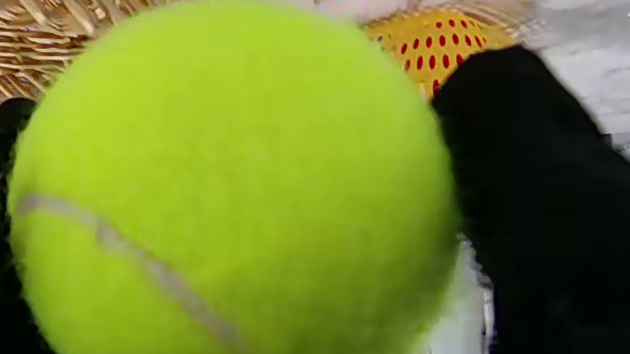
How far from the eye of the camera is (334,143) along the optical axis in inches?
3.05

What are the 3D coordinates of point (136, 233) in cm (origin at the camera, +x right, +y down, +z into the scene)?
(-2.2, 0.7, 7.1)

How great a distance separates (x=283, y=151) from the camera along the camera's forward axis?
0.075m

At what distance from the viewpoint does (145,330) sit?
0.073 meters

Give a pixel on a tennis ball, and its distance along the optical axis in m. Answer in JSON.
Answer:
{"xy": [232, 213], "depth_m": 0.072}

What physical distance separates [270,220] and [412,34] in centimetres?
31.3

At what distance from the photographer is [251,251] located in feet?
0.238

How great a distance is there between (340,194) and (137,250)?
27 mm

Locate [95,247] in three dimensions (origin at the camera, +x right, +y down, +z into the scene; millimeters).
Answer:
(-28, 9, 72)

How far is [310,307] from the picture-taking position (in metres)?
0.076

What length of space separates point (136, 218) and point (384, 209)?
1.24 inches

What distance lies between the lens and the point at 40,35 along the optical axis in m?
0.318

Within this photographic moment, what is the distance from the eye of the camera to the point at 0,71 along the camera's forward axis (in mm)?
319

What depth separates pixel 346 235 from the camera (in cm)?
7.6
